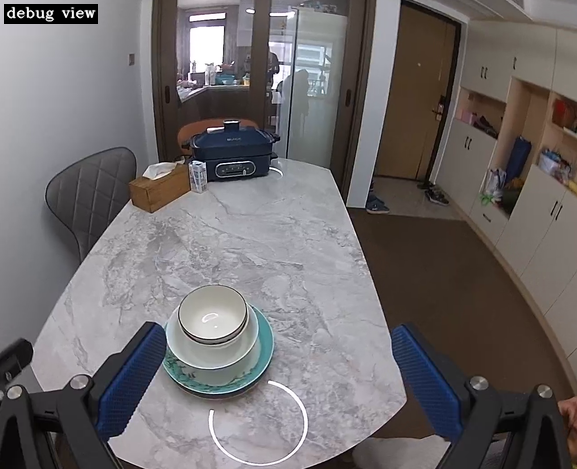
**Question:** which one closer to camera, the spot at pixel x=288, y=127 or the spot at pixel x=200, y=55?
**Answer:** the spot at pixel x=200, y=55

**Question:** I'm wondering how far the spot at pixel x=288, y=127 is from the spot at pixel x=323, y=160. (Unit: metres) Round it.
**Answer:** roughly 0.4 m

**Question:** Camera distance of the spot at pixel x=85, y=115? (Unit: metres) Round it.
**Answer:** roughly 1.0 m

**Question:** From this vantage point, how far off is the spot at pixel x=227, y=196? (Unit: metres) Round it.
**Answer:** roughly 1.0 m

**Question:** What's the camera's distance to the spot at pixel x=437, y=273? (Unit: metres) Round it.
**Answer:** roughly 1.8 m

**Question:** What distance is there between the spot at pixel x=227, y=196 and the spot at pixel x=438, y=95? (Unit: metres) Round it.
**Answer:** roughly 3.1 m

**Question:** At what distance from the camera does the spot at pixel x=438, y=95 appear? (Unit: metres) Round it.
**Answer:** roughly 2.7 m

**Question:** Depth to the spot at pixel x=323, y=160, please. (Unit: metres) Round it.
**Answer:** roughly 2.4 m

